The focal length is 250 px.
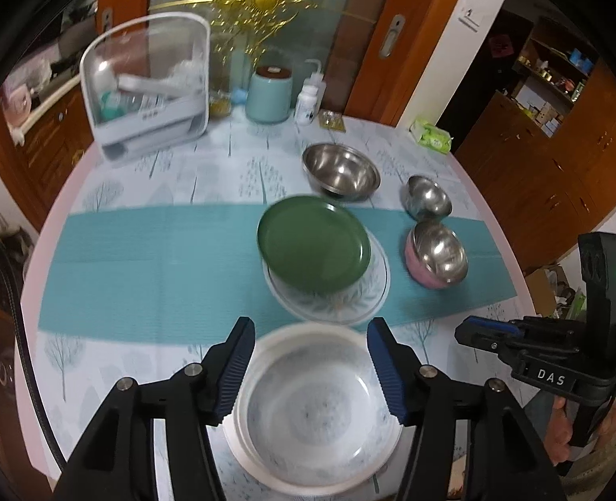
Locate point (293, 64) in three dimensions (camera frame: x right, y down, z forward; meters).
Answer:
(-0.039, -0.516, 0.537)

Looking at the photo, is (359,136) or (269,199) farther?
(359,136)

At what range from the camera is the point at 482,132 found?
158.2 centimetres

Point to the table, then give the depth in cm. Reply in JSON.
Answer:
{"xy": [122, 198], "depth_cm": 34.9}

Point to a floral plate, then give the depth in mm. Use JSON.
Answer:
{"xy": [350, 306], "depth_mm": 342}

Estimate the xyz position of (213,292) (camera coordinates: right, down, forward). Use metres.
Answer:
(-0.126, 0.055, 0.307)

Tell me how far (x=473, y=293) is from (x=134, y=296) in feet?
1.94

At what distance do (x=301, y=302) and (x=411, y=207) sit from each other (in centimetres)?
28.7

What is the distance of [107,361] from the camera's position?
0.707 ft

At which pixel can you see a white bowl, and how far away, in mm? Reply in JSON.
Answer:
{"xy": [318, 410], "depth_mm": 255}

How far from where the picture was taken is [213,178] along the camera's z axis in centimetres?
41.4

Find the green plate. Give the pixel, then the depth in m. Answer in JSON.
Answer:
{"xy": [314, 248], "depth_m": 0.376}

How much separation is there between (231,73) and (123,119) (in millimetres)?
366

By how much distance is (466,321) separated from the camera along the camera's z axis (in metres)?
0.17

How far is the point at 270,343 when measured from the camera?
272 mm

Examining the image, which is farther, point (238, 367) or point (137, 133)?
point (137, 133)

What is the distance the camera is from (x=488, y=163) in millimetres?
1591

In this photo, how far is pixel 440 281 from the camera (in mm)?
330

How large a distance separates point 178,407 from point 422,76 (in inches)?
33.84

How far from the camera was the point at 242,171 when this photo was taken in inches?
17.24

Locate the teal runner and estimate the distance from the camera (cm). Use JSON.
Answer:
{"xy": [150, 262], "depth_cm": 30.5}

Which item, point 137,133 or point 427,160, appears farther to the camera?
point 427,160
